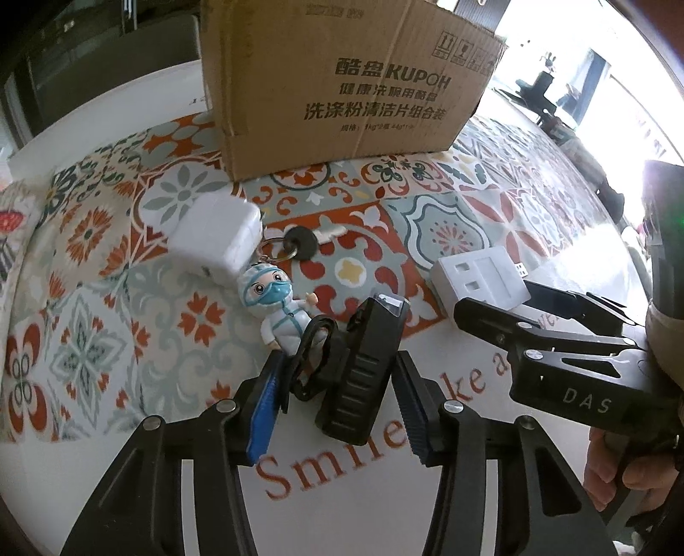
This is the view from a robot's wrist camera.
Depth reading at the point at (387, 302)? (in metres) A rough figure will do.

0.12 metres

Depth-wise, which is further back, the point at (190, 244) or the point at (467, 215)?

the point at (467, 215)

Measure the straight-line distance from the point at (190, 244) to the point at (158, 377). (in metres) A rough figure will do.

0.07 metres

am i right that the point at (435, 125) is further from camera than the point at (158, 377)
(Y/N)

Y

